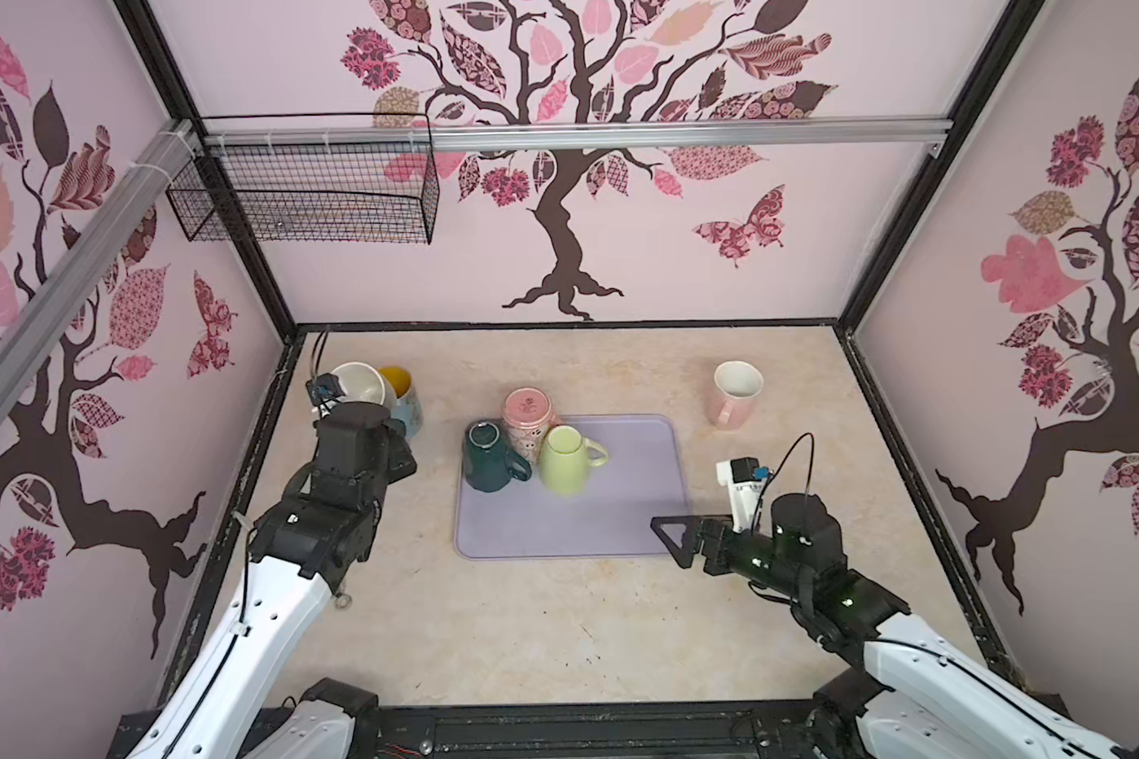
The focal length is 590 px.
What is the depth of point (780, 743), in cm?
75.0
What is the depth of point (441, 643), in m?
0.847
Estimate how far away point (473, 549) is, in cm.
93.0
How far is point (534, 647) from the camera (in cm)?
84.1
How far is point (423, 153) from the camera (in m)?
0.928
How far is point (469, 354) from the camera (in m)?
1.199
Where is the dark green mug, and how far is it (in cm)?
(491, 463), 94.4 cm
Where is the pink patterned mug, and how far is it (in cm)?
(731, 400), 98.7 cm
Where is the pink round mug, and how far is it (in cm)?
(529, 414), 96.0 cm
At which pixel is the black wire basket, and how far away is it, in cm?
(316, 178), 96.4 cm
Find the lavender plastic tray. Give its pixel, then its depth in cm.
(642, 477), 100.1 cm
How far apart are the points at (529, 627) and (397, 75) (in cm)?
84.3
